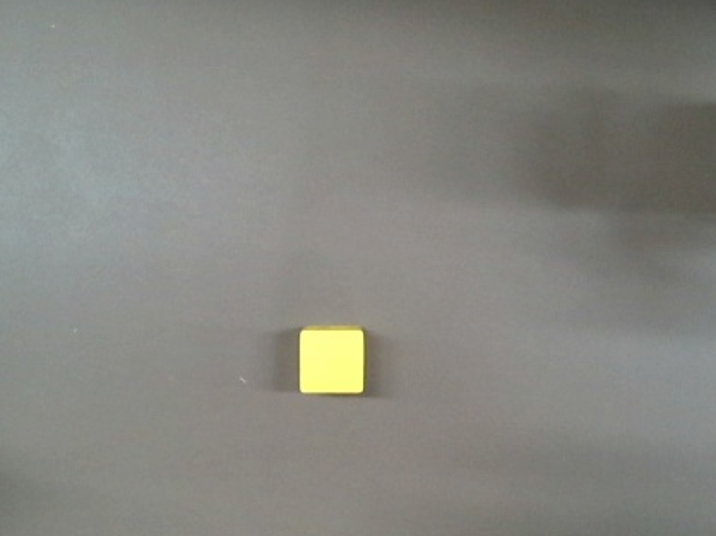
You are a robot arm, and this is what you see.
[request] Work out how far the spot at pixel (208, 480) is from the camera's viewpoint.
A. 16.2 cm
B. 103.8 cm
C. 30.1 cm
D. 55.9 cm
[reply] D. 55.9 cm
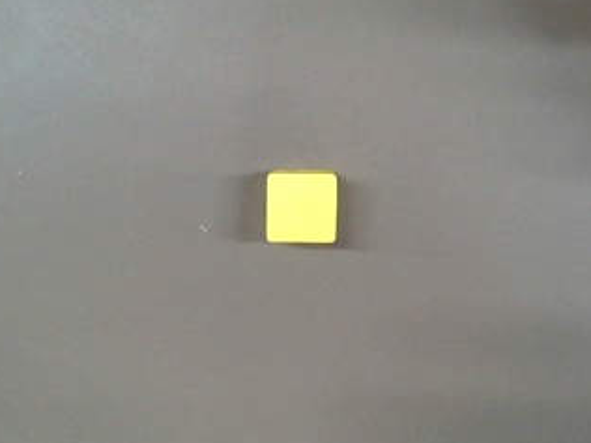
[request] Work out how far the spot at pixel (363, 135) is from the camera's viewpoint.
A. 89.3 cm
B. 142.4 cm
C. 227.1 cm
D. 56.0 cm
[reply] D. 56.0 cm
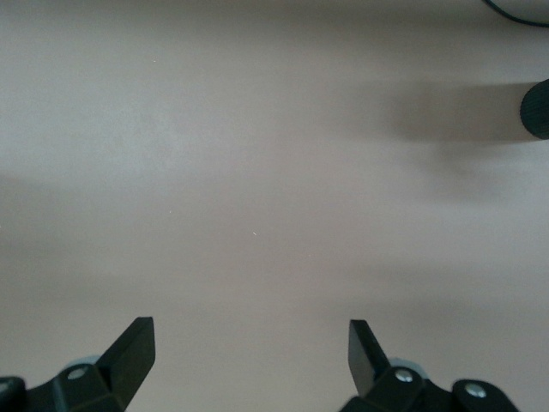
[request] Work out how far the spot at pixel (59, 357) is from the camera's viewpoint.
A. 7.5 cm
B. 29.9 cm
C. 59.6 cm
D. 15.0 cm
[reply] C. 59.6 cm
